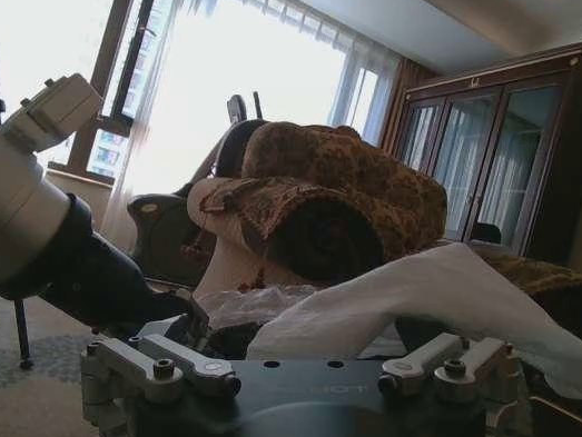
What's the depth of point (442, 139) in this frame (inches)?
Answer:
Its depth is about 137.5 inches.
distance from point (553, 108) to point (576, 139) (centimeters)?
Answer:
It's about 24.1 centimeters.
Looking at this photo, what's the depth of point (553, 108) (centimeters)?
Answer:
Estimated at 269.0 centimeters.
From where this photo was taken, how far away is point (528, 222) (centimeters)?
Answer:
About 265.5 centimeters.
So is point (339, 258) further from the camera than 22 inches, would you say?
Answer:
Yep
